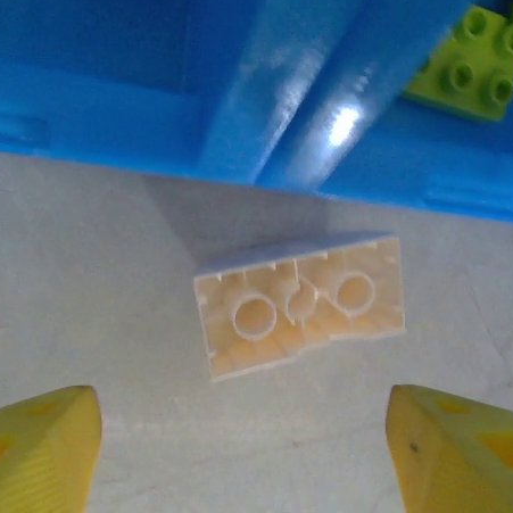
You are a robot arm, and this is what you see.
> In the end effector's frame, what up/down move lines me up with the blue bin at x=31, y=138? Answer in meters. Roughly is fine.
Go 0.05 meters up.
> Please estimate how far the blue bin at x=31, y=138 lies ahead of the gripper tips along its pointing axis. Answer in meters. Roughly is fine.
About 0.01 meters, forward only.
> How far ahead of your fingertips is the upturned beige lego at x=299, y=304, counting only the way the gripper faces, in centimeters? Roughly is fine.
About 4 centimeters, forward only.
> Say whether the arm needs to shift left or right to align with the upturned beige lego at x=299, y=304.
Right, as far as I can tell.
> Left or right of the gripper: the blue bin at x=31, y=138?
Hmm, left.
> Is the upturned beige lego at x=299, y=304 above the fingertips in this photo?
Yes.
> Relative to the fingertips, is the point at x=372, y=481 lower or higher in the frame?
The point at x=372, y=481 is lower in the frame.
